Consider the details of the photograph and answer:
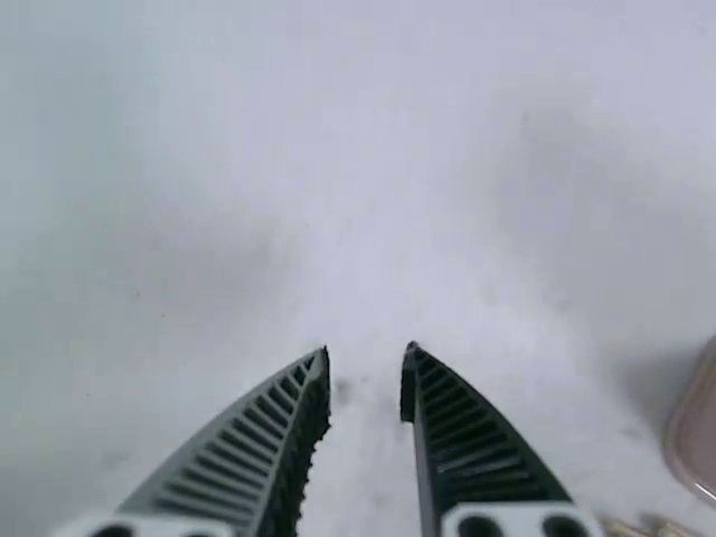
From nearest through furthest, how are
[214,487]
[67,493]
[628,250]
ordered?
[214,487] < [67,493] < [628,250]

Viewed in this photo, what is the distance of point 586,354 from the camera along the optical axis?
0.209 m

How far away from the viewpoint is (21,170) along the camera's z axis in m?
0.218

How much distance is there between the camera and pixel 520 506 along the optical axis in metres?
0.078

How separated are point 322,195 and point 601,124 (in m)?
0.134

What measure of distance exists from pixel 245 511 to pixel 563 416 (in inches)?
6.22

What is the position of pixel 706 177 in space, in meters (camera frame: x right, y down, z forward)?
(0.160, -0.042, 0.233)

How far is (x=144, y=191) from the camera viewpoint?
0.218 m

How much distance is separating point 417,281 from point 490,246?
36mm

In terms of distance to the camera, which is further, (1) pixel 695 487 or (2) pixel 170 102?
(2) pixel 170 102

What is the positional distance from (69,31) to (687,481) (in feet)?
1.085

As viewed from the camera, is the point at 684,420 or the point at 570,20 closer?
the point at 684,420

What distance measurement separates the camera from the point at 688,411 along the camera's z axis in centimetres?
20.0

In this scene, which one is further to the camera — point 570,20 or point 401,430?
point 570,20

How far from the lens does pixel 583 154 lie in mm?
232

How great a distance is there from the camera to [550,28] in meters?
0.249

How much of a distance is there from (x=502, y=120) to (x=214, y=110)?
0.133m

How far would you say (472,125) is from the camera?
0.766 ft

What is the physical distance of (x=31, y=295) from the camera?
205 mm

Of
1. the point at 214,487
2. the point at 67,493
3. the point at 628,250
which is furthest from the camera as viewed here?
the point at 628,250

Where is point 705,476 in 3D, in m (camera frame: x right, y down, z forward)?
(0.135, 0.080, 0.195)

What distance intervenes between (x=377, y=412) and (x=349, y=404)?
0.037ft

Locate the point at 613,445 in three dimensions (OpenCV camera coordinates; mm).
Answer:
(101, 70, 200)
